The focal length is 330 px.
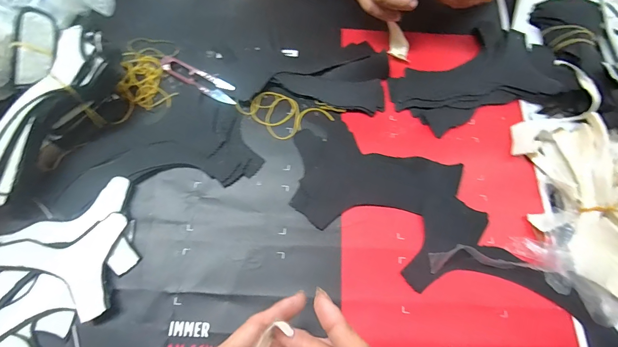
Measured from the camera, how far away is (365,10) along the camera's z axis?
0.387 meters

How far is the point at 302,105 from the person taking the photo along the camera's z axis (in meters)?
0.390

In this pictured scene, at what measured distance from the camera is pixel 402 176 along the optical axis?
362 millimetres

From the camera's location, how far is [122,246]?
32.2 cm

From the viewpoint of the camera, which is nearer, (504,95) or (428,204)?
(428,204)

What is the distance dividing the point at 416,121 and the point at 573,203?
183mm

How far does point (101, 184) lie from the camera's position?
0.337 meters

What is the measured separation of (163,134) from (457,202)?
33.4cm

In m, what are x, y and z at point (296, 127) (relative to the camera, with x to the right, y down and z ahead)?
(-0.014, -0.053, 0.377)

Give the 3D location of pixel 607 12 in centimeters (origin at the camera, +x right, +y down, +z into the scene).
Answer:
(41.9, -22.7, 45.7)

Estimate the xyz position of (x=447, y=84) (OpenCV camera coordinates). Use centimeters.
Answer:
(17.1, -11.0, 40.0)

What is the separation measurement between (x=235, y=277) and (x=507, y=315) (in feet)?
0.871

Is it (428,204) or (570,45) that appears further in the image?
(570,45)

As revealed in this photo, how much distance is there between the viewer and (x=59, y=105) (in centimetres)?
32.5

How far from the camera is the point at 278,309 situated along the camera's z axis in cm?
24.3

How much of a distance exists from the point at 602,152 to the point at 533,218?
94 mm

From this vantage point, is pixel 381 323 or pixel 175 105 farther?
pixel 175 105

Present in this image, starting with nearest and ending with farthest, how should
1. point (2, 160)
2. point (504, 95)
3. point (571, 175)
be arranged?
point (2, 160) → point (571, 175) → point (504, 95)

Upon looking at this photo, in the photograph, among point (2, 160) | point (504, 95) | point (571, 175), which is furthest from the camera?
point (504, 95)

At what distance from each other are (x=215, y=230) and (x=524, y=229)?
1.070 feet

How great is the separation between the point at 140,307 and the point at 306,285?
15.7 centimetres

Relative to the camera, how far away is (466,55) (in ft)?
1.392

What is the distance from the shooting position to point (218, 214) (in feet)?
1.134
